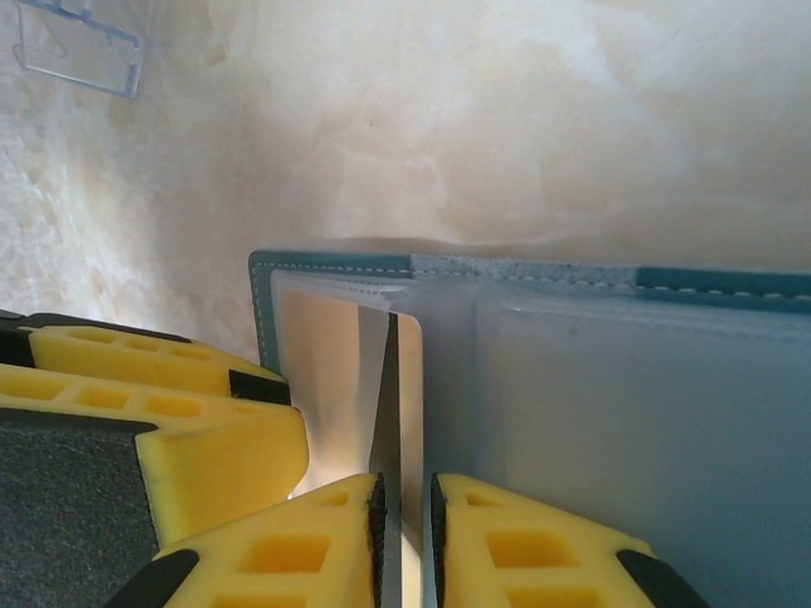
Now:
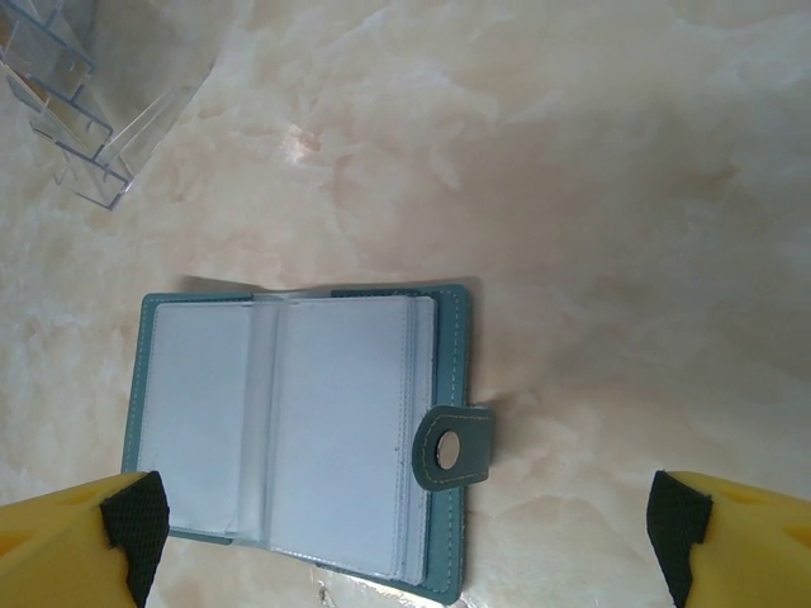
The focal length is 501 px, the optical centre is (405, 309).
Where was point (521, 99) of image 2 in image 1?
out of view
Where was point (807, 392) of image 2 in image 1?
out of view
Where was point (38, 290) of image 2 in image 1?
[90, 232]
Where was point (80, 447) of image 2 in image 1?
hidden
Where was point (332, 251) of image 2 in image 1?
[591, 143]
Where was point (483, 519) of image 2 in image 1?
out of view
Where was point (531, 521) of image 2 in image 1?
out of view
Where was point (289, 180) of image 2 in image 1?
out of view
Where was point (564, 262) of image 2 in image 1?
out of view
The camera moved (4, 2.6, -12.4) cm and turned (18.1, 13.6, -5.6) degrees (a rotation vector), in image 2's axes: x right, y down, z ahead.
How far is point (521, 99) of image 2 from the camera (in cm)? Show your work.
In image 1: out of view, so can't triangulate
Depth by eye ≈ 17.4 cm
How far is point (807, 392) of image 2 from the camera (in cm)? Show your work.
In image 1: out of view, so can't triangulate
Depth by eye ≈ 12.8 cm
